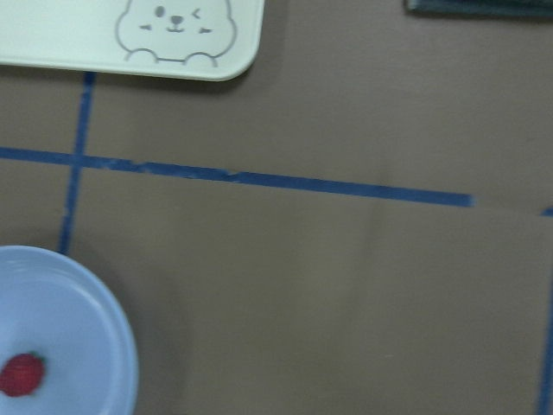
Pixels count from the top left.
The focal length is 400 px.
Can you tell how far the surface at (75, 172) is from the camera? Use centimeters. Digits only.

33.7

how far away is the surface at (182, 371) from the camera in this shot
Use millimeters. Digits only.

322

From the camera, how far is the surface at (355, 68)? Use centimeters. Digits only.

32.2

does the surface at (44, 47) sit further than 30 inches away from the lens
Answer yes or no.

No.

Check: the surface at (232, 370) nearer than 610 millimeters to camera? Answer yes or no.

Yes.

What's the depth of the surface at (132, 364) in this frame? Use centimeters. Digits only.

30.2

